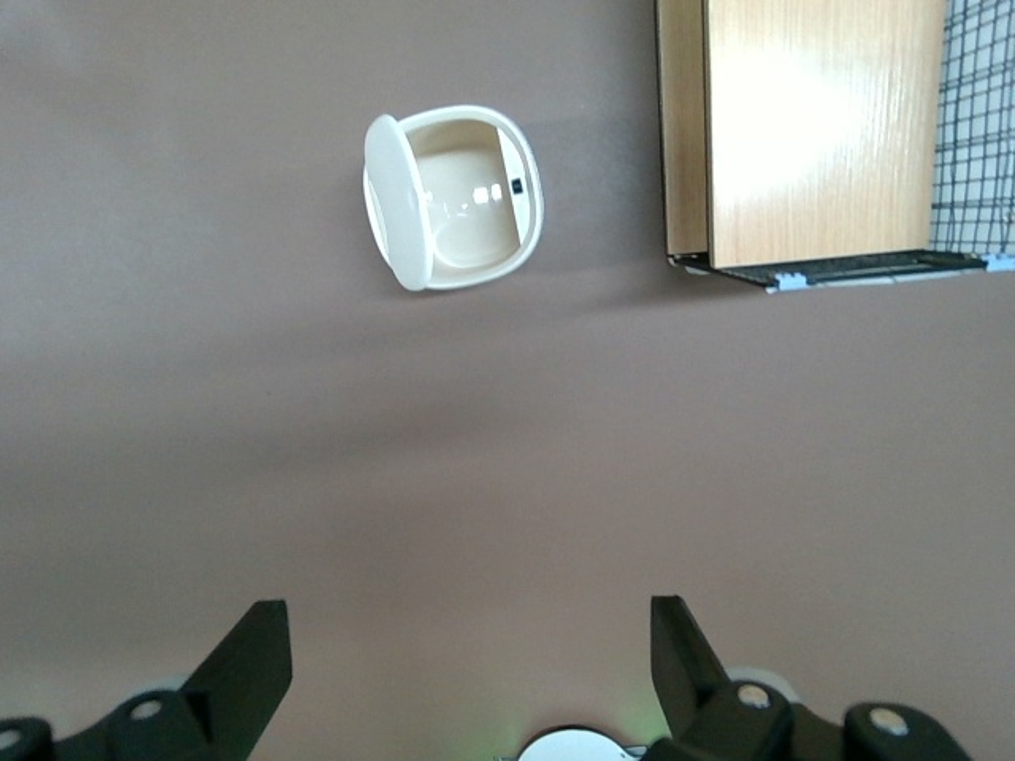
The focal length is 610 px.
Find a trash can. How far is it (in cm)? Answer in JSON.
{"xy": [452, 200], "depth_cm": 54.4}
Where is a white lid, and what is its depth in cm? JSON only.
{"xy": [395, 203], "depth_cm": 44.1}
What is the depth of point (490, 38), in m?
0.553
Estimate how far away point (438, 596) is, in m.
0.700
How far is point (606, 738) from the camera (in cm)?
73.7
